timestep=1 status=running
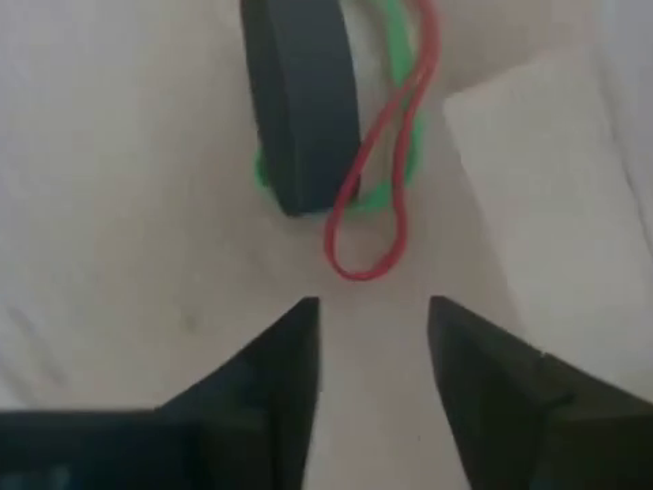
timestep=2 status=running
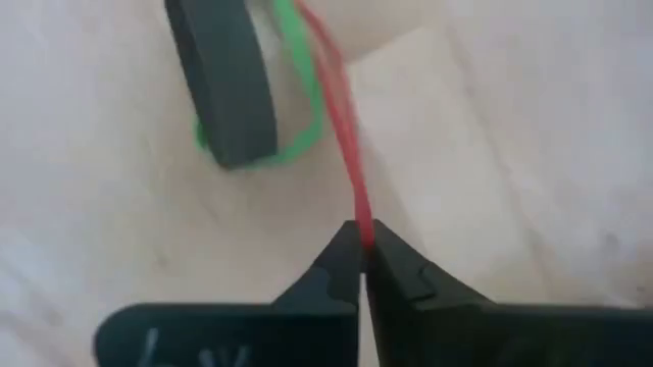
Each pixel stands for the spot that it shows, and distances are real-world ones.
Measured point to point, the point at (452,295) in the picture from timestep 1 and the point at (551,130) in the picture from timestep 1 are 0.06 m apart.
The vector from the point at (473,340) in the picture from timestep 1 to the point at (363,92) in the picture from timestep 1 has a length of 0.08 m.
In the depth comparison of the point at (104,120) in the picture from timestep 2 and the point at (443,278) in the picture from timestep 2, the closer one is the point at (443,278) in the picture from timestep 2.
